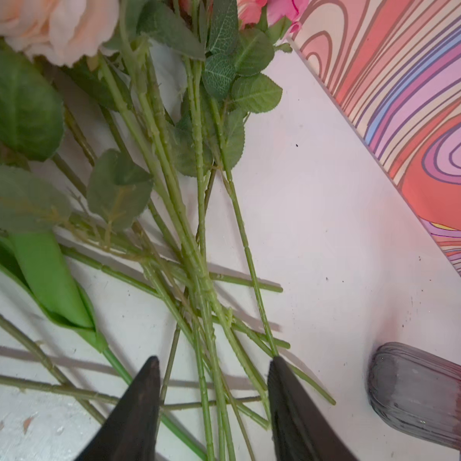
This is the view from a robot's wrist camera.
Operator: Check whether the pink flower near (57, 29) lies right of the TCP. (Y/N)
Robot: N.
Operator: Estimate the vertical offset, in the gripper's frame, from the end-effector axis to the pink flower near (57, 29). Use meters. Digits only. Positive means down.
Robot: -0.106
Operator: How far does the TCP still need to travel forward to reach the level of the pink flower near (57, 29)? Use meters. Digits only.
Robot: 0.060
